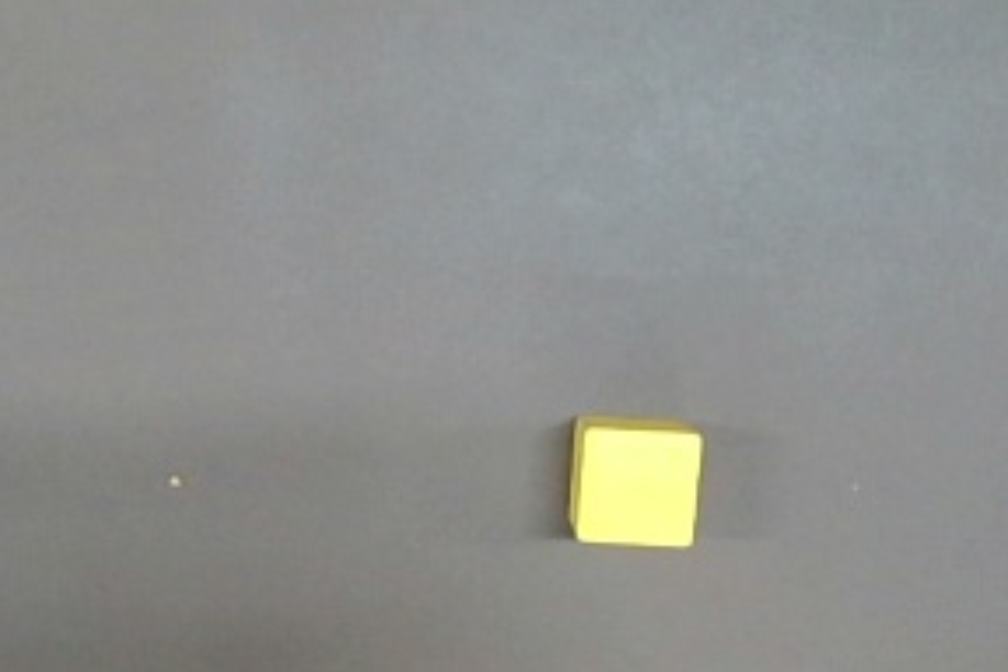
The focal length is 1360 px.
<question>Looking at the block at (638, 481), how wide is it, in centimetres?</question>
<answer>Close to 5.7 cm.</answer>
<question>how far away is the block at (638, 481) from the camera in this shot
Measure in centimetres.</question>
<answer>Somewhere near 57.4 cm.</answer>
